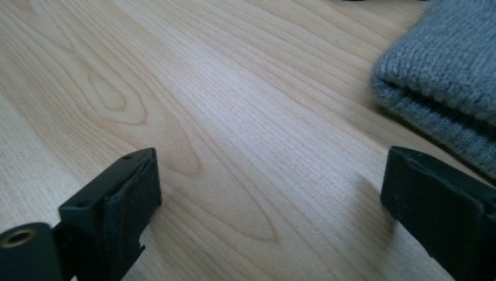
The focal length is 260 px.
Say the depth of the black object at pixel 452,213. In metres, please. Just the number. 0.068
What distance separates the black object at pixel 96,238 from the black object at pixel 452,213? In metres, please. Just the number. 0.093
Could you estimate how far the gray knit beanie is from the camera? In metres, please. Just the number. 0.091
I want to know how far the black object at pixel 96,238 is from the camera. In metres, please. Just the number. 0.063
